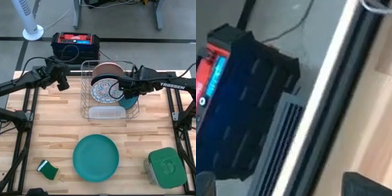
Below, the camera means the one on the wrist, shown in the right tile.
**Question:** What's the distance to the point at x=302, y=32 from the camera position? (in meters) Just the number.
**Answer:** 1.44

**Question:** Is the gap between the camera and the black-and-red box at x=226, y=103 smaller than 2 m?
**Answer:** Yes.

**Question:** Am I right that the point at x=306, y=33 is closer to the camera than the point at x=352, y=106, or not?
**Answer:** No.

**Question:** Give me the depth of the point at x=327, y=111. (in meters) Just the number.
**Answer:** 0.31

